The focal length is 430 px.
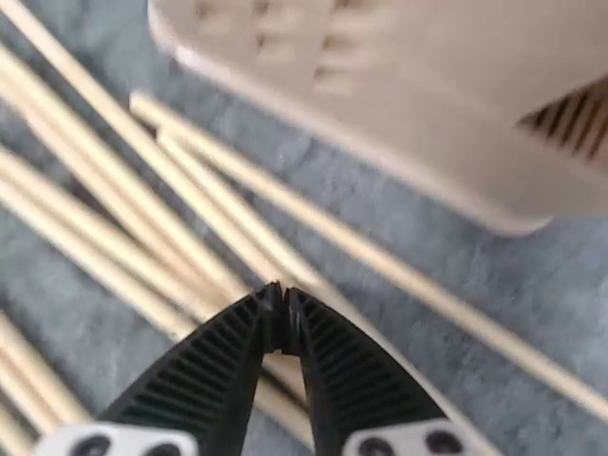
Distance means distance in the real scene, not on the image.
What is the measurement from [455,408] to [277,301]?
0.227ft

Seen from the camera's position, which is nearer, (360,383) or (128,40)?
(360,383)

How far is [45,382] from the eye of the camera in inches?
4.71

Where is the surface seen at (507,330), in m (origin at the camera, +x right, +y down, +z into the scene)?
(0.063, 0.033, 0.140)

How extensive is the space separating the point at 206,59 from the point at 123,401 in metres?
0.098

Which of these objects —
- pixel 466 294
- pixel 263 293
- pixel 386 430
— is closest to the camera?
pixel 386 430

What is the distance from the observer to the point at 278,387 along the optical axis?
12.9cm

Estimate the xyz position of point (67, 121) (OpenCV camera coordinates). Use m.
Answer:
(-0.071, -0.031, 0.124)

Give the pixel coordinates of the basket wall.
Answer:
(380, 94)

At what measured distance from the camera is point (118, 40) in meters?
0.131

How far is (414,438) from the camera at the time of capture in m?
0.074

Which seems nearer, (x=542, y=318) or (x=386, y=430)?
(x=386, y=430)

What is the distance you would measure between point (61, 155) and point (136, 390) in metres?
0.075

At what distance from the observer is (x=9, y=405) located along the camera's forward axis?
12.0 cm

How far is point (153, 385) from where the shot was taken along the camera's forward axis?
88mm

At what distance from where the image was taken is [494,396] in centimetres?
13.9

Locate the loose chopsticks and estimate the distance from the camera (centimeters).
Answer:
(228, 231), 12.9 centimeters

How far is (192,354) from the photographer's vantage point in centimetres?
9.6

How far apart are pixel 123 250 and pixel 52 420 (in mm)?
51
